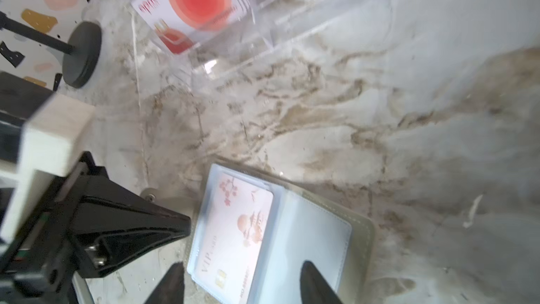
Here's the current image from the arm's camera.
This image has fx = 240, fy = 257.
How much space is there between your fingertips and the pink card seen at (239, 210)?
approximately 0.095 m

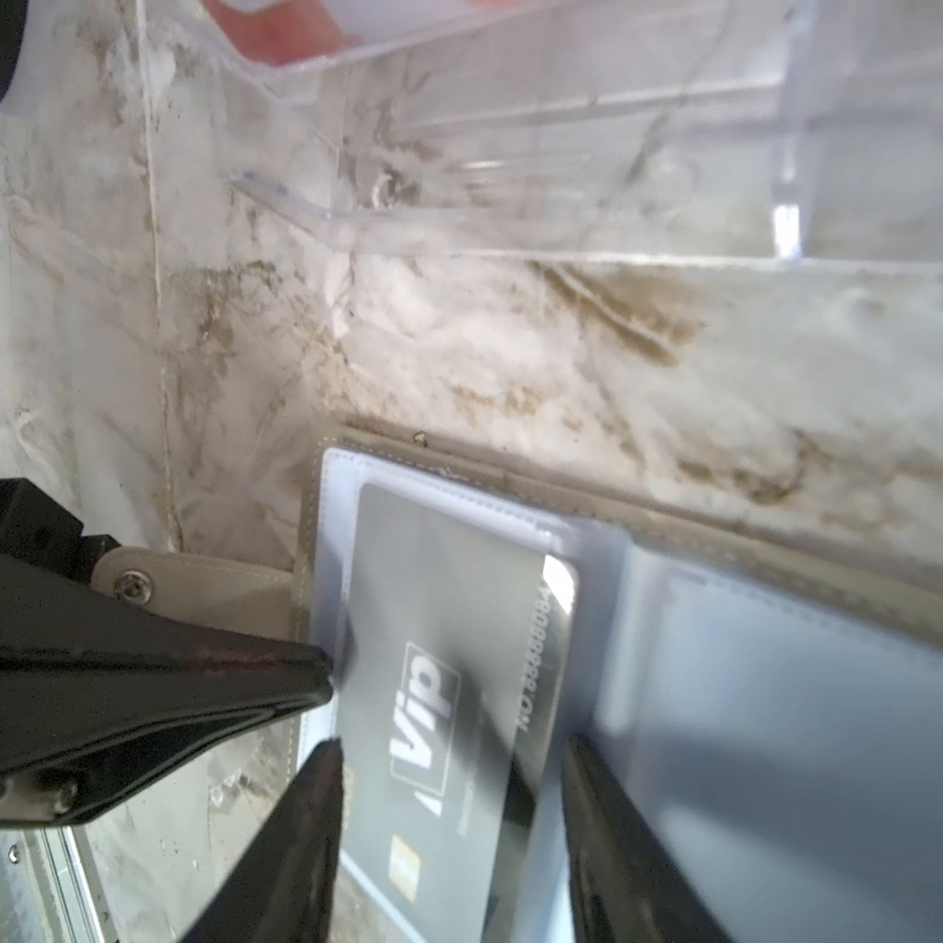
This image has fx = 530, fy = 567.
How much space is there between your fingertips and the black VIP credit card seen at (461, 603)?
approximately 0.028 m

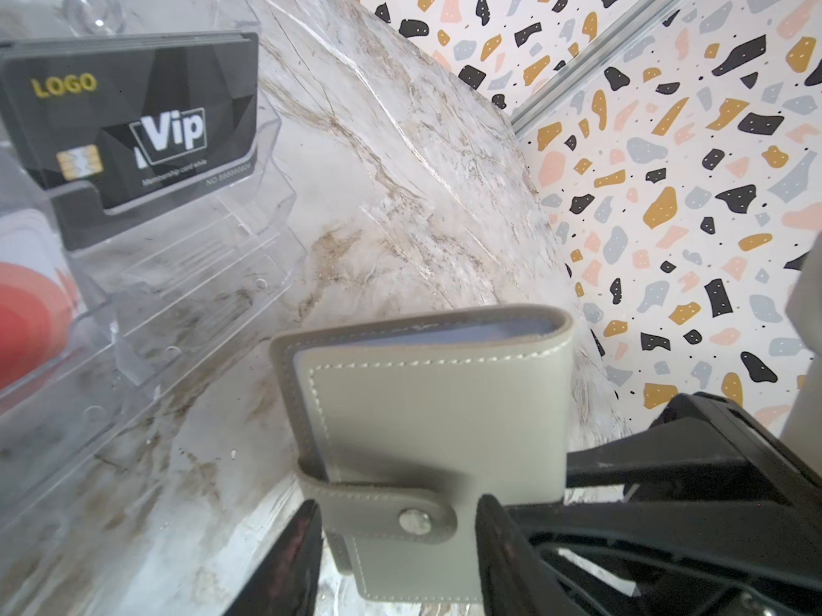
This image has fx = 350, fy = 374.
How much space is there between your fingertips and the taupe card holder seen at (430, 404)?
approximately 0.031 m

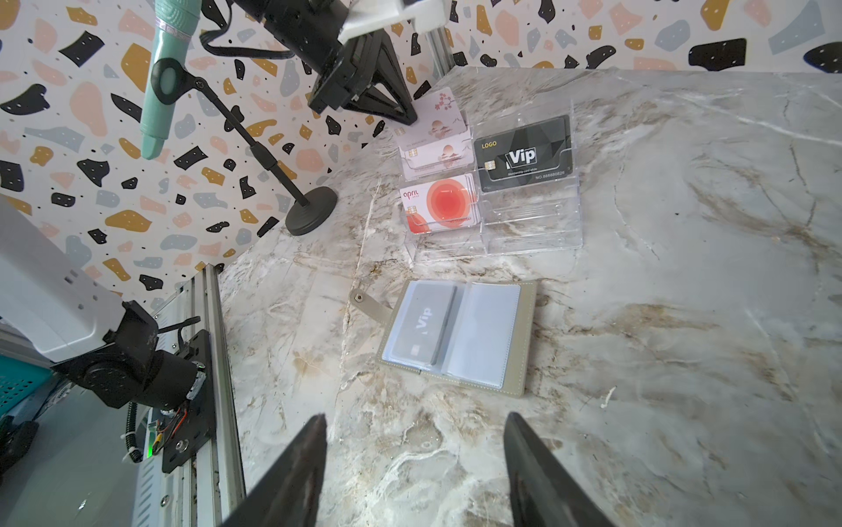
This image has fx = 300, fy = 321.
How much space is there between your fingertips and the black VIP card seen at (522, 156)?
approximately 0.282 m

